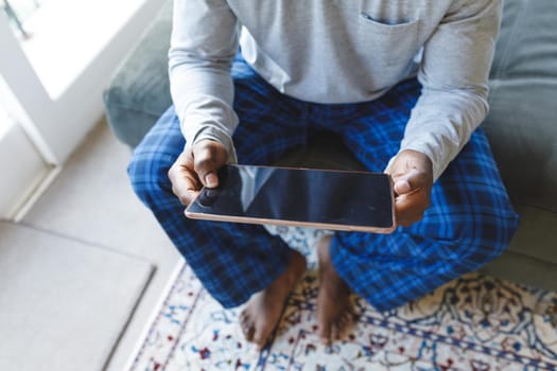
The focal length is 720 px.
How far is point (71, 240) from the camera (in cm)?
130.5
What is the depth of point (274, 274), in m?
1.141
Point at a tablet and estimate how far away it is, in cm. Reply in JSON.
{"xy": [298, 199], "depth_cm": 87.4}
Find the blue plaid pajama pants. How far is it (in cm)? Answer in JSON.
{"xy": [354, 257], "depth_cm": 111.5}
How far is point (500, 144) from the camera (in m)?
1.031
